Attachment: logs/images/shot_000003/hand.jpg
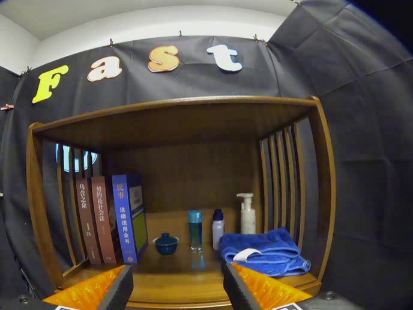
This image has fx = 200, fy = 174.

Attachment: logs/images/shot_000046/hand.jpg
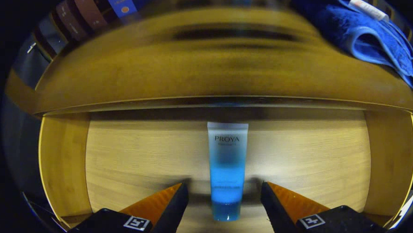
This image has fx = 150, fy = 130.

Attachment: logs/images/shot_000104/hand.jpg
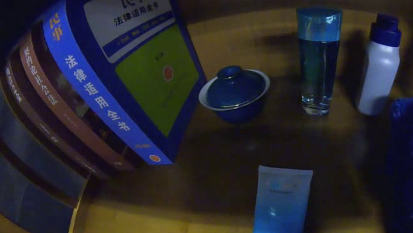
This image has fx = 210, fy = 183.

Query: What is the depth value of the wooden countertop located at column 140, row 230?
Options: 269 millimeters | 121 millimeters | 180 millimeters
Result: 180 millimeters
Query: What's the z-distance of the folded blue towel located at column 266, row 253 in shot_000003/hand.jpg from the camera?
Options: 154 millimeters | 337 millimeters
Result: 337 millimeters
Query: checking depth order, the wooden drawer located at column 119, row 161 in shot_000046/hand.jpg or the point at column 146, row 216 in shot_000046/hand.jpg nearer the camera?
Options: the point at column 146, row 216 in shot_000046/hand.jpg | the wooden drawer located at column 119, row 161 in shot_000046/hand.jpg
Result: the point at column 146, row 216 in shot_000046/hand.jpg
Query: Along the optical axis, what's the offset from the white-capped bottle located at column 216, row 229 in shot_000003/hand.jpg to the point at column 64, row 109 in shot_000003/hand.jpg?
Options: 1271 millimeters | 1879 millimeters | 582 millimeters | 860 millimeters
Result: 860 millimeters
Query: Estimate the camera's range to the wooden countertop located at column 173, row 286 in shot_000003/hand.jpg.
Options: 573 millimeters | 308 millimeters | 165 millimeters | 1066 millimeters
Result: 308 millimeters
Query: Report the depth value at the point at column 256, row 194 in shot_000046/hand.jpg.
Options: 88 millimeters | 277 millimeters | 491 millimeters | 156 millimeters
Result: 156 millimeters
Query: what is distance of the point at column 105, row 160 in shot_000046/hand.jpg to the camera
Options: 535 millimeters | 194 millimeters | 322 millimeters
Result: 194 millimeters
